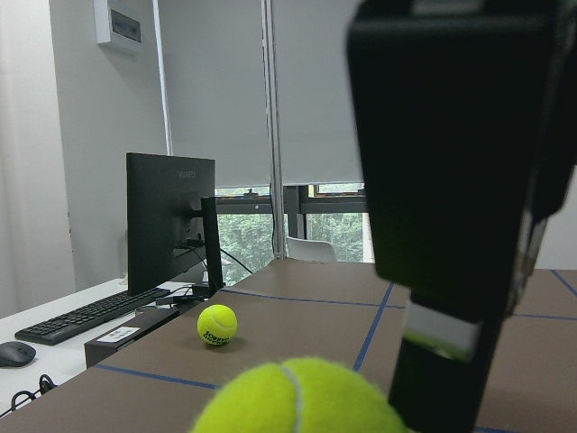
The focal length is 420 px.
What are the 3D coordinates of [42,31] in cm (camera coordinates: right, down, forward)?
(-120.1, -91.5, 203.5)

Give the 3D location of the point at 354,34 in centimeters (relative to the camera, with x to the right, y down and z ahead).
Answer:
(1.1, -3.1, 7.0)

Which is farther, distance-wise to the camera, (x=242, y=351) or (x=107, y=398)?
(x=242, y=351)

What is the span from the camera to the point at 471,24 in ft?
0.20

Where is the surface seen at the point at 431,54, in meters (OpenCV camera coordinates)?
(0.022, -0.025, 0.065)

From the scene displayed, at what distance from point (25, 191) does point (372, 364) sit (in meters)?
2.17

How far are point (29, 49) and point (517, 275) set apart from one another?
8.323ft

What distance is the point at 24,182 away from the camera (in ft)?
7.09

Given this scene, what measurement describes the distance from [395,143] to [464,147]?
0.01m

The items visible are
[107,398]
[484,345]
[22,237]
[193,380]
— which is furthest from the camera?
[22,237]

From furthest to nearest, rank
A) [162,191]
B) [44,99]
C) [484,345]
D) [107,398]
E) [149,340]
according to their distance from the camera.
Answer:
1. [44,99]
2. [162,191]
3. [149,340]
4. [107,398]
5. [484,345]

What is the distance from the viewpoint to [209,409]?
112 millimetres

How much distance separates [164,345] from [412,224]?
0.73 metres

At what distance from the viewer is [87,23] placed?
223.9 cm

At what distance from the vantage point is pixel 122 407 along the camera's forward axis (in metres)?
0.54

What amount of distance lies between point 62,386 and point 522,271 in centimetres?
67.2

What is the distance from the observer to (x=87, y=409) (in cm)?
53.8

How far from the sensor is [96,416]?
0.52 m

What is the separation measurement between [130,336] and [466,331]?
885 millimetres

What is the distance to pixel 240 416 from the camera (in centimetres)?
10.0

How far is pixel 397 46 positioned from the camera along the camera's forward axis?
0.07 metres

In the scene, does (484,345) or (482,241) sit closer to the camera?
(482,241)

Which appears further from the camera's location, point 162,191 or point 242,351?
point 162,191
